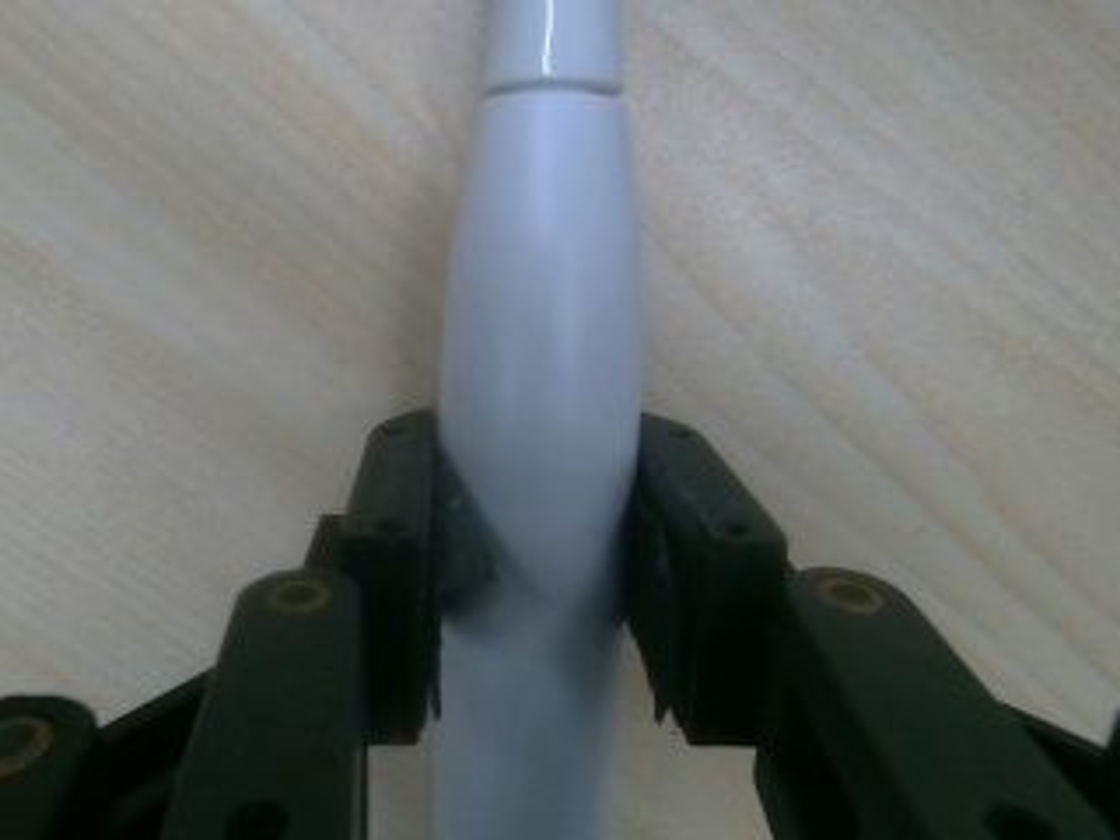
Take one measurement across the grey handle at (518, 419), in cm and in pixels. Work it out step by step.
True span ≈ 2.2 cm
Edge pixels: (439, 419), (638, 421)
Apparent span = √((638 − 439)² + (421 − 419)²) = 199 px
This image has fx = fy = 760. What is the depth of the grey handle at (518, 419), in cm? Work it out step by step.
Distance = focal length × true span / apparent span = 760 × 2.2 / 199 = 8.4 cm
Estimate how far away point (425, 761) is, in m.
0.111
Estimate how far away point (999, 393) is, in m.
0.111
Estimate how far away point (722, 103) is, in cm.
10.2
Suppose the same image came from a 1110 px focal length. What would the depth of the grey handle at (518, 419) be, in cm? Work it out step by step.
Distance = focal length × true span / apparent span = 1110 × 2.2 / 199 = 12.3 cm
